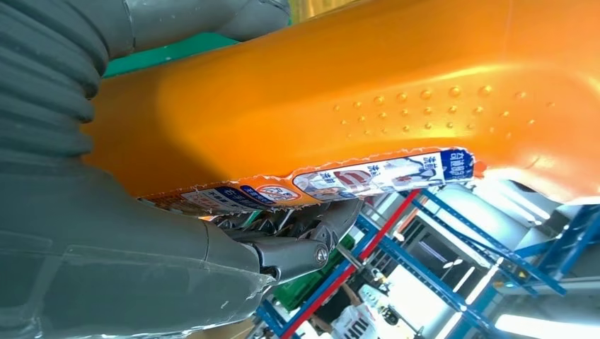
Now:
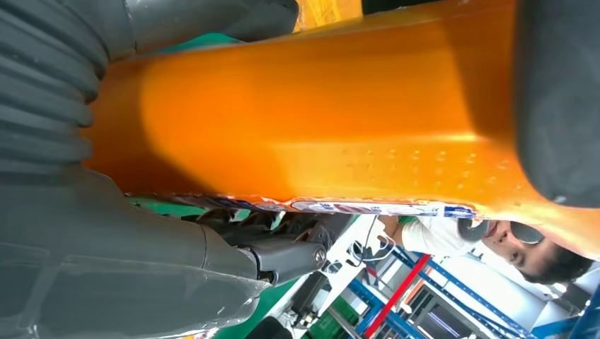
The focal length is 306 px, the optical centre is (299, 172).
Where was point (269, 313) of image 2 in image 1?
hidden
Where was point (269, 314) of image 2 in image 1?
hidden
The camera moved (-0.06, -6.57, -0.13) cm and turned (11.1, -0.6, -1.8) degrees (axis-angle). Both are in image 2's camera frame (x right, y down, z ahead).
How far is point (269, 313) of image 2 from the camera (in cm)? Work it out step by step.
In image 1: hidden, so can't triangulate
Depth by eye ≈ 84.5 cm
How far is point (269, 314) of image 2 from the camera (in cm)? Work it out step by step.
In image 1: hidden, so can't triangulate
Depth by eye ≈ 84.5 cm
